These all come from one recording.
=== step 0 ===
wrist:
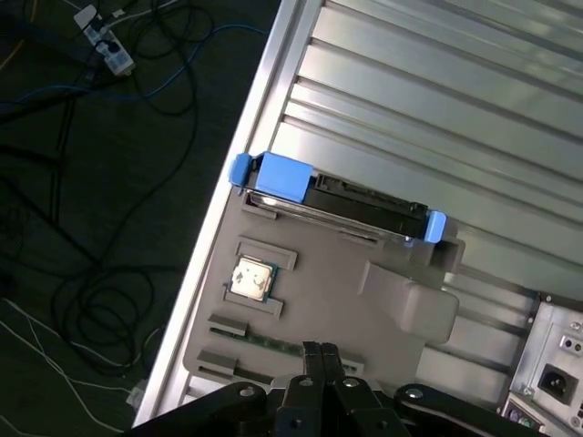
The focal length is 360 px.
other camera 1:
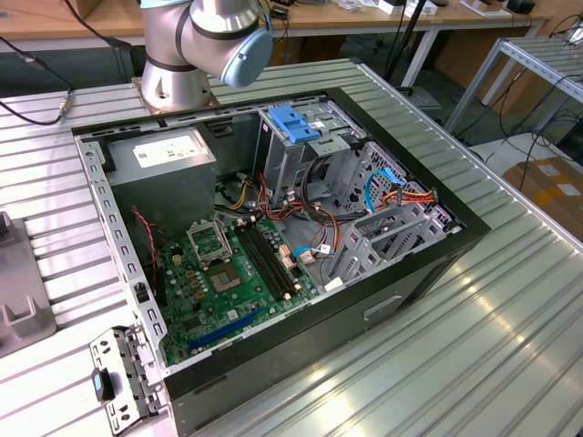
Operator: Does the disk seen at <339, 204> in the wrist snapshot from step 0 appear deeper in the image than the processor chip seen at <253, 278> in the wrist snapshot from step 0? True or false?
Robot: False
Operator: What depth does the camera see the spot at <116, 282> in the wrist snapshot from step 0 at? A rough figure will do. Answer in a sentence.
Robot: The estimated depth of the spot at <116, 282> in the wrist snapshot from step 0 from the camera is 1.14 metres.
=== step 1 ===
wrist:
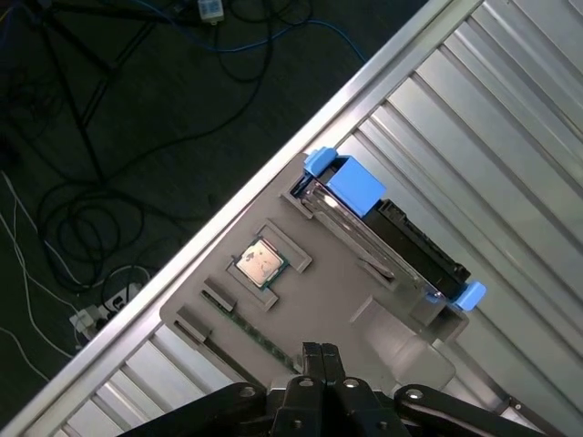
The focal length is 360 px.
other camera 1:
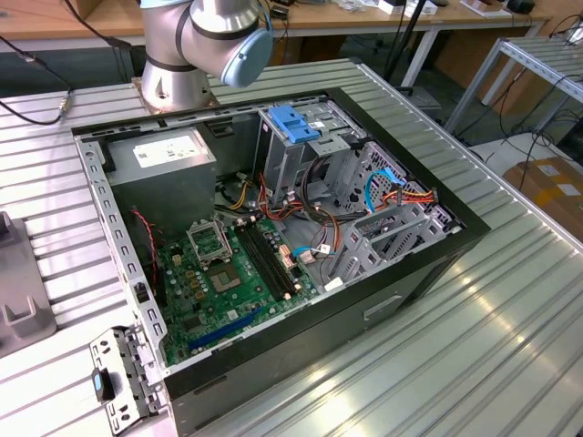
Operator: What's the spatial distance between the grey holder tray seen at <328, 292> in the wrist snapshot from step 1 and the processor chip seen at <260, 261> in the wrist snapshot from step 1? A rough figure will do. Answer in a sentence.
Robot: distance from the grey holder tray seen at <328, 292> in the wrist snapshot from step 1 to the processor chip seen at <260, 261> in the wrist snapshot from step 1 is roughly 0.07 metres
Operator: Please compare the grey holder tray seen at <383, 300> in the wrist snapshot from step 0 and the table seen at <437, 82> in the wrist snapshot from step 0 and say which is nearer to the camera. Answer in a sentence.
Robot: Depth-wise, of the grey holder tray seen at <383, 300> in the wrist snapshot from step 0 and the table seen at <437, 82> in the wrist snapshot from step 0, the nearer is the grey holder tray.
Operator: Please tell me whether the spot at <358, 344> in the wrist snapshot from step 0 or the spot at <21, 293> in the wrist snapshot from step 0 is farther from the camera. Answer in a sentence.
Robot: Depth comparison of the spot at <358, 344> in the wrist snapshot from step 0 and the spot at <21, 293> in the wrist snapshot from step 0: the farther is the spot at <21, 293> in the wrist snapshot from step 0.
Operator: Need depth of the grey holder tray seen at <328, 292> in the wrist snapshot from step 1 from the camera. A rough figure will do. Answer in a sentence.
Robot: The picture puts the grey holder tray seen at <328, 292> in the wrist snapshot from step 1 at a depth of 0.34 metres.
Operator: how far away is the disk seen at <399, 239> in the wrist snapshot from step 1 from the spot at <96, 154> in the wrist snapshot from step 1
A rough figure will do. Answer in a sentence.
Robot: From the spot at <96, 154> in the wrist snapshot from step 1 to the disk seen at <399, 239> in the wrist snapshot from step 1 it is 1.18 metres.
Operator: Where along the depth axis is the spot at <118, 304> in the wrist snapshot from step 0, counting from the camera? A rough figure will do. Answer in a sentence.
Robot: The distance between the lens and the spot at <118, 304> in the wrist snapshot from step 0 is 1.15 metres.
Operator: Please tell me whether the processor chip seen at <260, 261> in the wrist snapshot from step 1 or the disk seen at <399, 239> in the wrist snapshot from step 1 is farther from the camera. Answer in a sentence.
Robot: For the processor chip seen at <260, 261> in the wrist snapshot from step 1 versus the disk seen at <399, 239> in the wrist snapshot from step 1, the deeper object is the processor chip.
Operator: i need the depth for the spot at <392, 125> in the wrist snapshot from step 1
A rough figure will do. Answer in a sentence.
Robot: In camera coordinates, the spot at <392, 125> in the wrist snapshot from step 1 has a depth of 0.35 metres.
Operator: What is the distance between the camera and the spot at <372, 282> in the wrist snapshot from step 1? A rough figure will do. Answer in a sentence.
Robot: As far as I can tell, the spot at <372, 282> in the wrist snapshot from step 1 is 0.34 metres from the camera.
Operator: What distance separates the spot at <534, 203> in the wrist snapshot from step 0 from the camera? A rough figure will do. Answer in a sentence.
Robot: Seen from the camera, the spot at <534, 203> in the wrist snapshot from step 0 lies at a depth of 0.35 metres.
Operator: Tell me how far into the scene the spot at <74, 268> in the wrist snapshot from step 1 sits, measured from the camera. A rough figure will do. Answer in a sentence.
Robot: The picture puts the spot at <74, 268> in the wrist snapshot from step 1 at a depth of 1.14 metres.
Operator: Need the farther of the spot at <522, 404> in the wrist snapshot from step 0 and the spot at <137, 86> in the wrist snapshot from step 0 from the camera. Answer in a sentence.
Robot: Out of the spot at <522, 404> in the wrist snapshot from step 0 and the spot at <137, 86> in the wrist snapshot from step 0, the one further from the camera is the spot at <137, 86> in the wrist snapshot from step 0.
